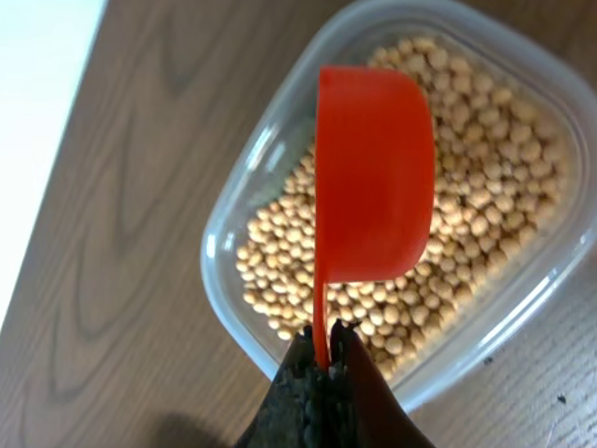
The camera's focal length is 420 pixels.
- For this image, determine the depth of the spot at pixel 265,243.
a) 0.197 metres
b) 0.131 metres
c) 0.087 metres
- a)
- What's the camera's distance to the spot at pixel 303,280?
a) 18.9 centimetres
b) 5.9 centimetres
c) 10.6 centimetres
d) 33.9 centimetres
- a)
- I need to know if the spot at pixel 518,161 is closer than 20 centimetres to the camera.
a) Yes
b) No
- a)
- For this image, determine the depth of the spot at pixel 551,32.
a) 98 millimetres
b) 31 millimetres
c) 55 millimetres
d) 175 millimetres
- d)
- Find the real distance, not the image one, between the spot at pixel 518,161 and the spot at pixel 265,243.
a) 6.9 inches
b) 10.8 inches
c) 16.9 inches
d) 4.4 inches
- d)
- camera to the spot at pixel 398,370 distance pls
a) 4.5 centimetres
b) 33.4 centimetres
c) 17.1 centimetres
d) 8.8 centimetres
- c)
